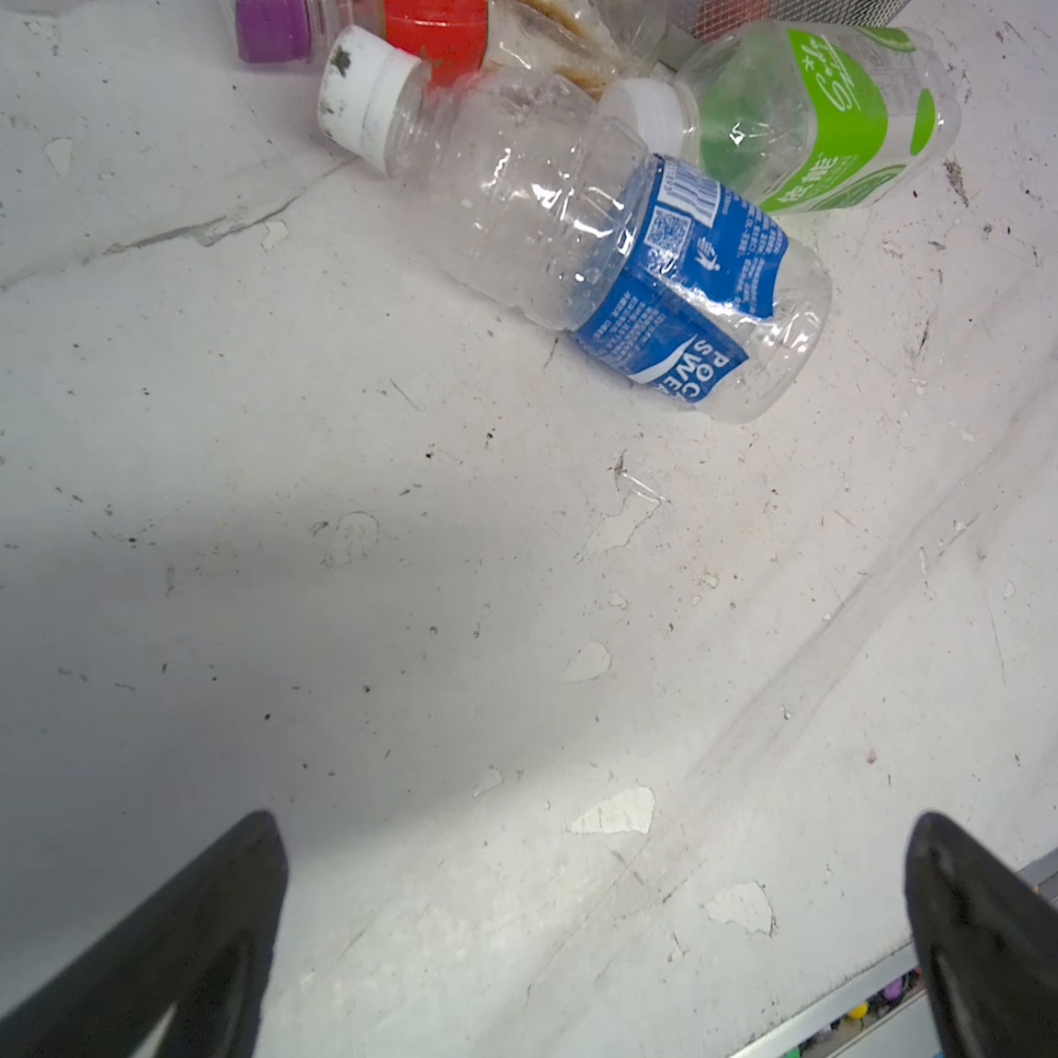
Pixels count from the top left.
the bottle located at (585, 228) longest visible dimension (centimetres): 16.0
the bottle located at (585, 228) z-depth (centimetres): 17.8
